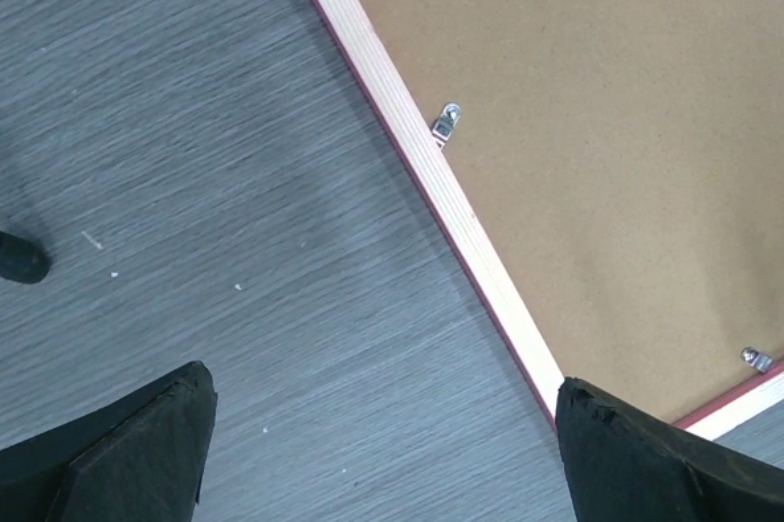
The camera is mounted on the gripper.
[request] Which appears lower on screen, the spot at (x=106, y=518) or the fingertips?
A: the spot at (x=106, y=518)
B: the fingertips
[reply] A
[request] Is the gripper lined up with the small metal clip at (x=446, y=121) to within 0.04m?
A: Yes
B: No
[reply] A
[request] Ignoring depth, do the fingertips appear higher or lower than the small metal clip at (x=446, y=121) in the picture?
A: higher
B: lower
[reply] B
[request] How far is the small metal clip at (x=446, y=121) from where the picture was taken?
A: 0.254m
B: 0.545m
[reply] A
